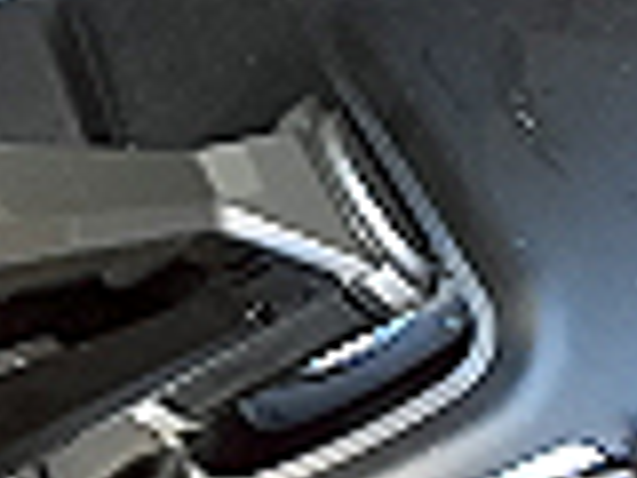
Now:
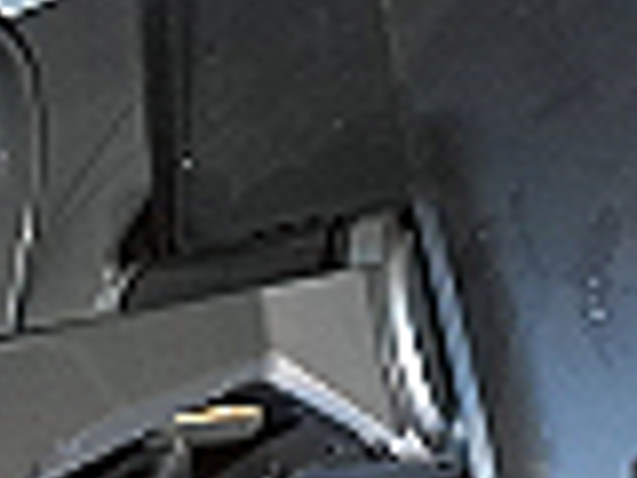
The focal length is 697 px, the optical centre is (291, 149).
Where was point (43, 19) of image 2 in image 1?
out of view
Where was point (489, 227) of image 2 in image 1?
[410, 88]
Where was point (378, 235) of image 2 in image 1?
[303, 111]
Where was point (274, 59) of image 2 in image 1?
[180, 27]
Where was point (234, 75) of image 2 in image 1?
[148, 55]
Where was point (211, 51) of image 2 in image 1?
[121, 43]
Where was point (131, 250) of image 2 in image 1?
hidden
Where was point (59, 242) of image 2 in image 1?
hidden
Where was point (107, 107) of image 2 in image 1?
[39, 122]
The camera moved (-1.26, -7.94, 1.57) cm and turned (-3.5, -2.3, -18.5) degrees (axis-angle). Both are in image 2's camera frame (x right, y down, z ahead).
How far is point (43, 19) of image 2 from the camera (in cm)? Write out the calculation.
Same point in image 1: out of view, so can't triangulate
Depth ≈ 57.5 cm
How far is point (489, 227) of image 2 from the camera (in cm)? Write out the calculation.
Same point in image 1: (410, 88)
Lens distortion: small
Without the rotation = (410, 88) rotated by (3.5, 2.3, 18.5) degrees = (460, 91)
Disparity in y = 91 - 227 = -136 px
Pixels from centre = 91 - 149 = -58 px
Depth = (focal length * move down - pixels from centre * move ahead) / disparity = (697 * (-7.94) - (-58) * 1.57) / (-136) = (-5534.18 - (-91.06)) / (-136) = -5443.12 / (-136) = 40.0 cm
